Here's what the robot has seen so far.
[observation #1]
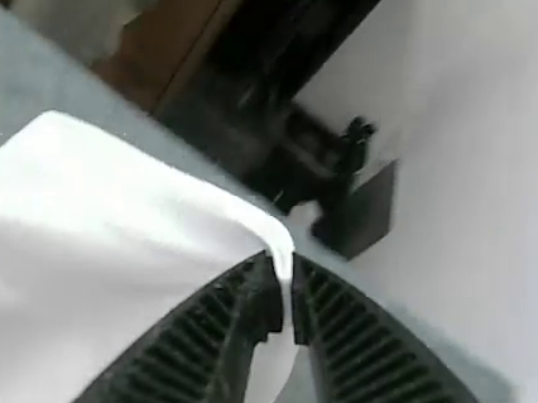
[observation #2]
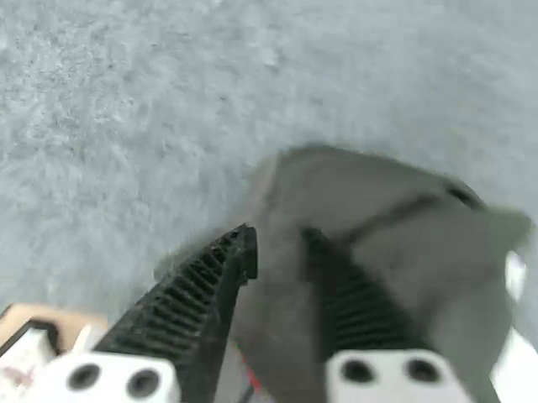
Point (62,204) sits 21.3 cm from the camera.
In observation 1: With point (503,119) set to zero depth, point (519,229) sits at -17.4 cm.
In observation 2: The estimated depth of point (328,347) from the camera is 8.4 cm.
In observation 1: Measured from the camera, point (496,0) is 129.1 cm away.
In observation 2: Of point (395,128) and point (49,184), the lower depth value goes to point (49,184).
